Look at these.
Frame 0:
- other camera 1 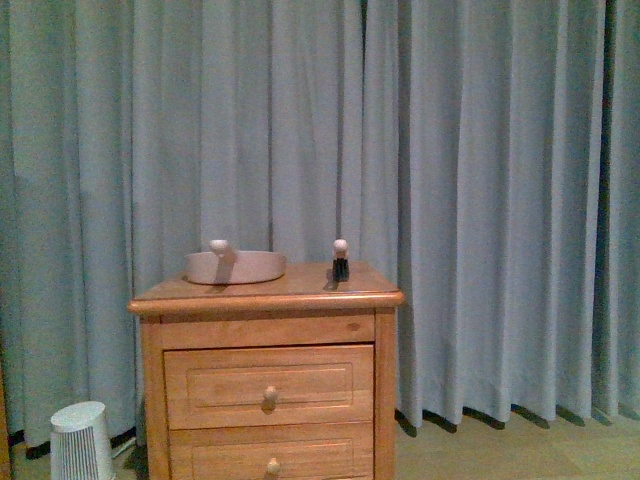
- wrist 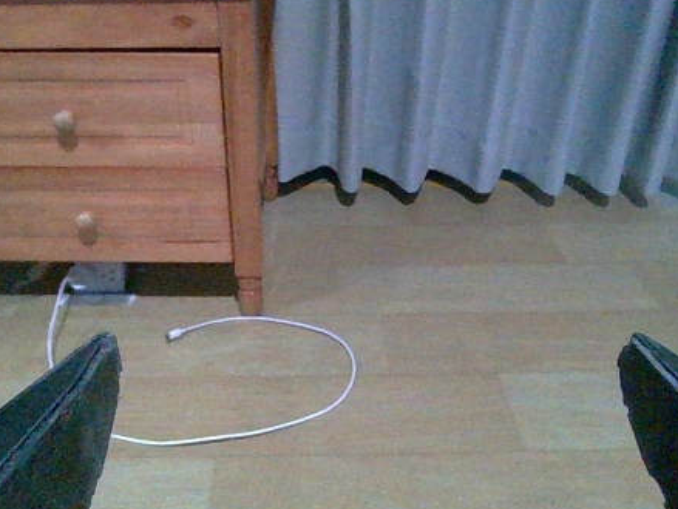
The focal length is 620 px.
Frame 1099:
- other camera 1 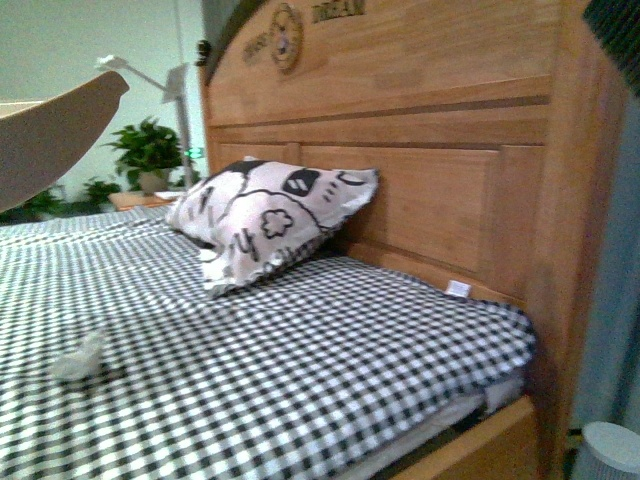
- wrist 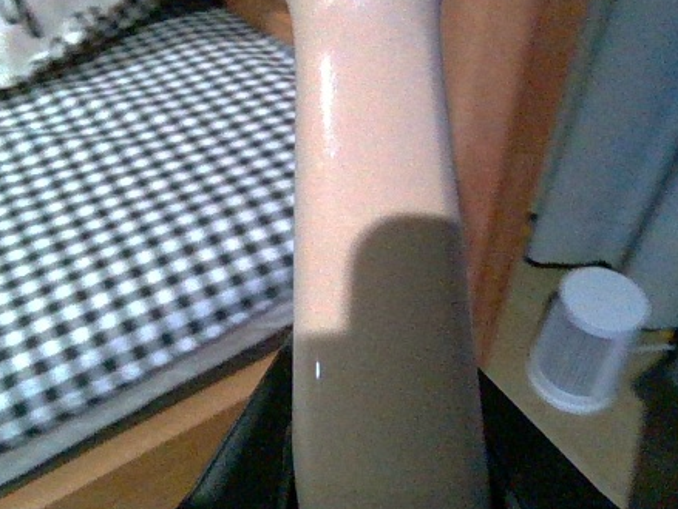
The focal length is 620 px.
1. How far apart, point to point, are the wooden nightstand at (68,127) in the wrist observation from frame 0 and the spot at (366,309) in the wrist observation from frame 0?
It's about 498 mm.
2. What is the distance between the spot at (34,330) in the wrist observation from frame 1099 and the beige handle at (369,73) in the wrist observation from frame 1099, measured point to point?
The distance is about 357 mm.
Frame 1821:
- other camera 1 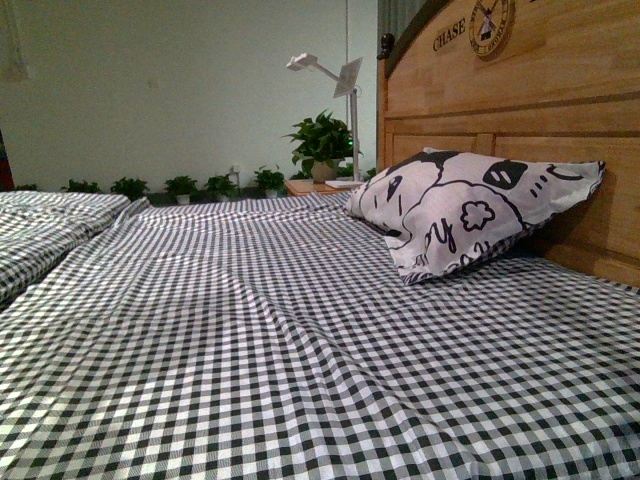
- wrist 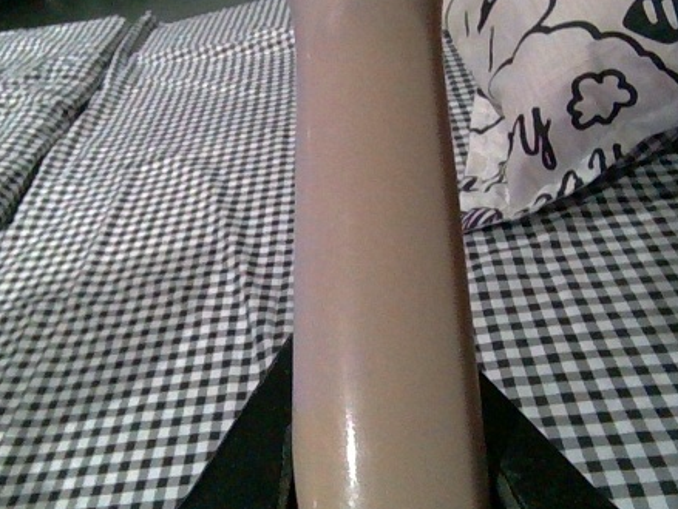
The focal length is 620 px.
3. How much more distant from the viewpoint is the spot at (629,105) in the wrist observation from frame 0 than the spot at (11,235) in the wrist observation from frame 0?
The spot at (629,105) in the wrist observation from frame 0 is farther by 296 mm.
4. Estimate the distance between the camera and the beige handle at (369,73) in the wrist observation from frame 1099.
About 87 mm from the camera.
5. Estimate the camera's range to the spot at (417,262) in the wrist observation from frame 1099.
Its depth is about 78 mm.
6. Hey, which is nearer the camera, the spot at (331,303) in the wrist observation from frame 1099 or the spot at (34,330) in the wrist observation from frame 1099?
The spot at (331,303) in the wrist observation from frame 1099 is closest.
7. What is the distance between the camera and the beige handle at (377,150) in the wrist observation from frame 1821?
Around 87 mm.
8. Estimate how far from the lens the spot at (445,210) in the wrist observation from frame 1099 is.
Around 83 mm.
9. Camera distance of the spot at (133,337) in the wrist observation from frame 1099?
About 380 mm from the camera.
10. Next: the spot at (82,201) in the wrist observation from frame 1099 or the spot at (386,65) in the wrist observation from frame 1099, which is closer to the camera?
The spot at (386,65) in the wrist observation from frame 1099 sits closer.
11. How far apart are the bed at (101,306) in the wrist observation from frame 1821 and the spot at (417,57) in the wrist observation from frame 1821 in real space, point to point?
I'd say 734 mm.
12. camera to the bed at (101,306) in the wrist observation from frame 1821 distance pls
754 mm or so.
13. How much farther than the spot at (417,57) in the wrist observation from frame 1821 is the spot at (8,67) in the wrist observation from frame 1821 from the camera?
Looks like 1289 mm.
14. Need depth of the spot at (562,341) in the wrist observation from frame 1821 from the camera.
That's 569 mm.
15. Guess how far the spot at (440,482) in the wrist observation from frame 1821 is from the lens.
Maybe 71 mm.
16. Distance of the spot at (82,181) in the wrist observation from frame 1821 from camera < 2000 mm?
yes
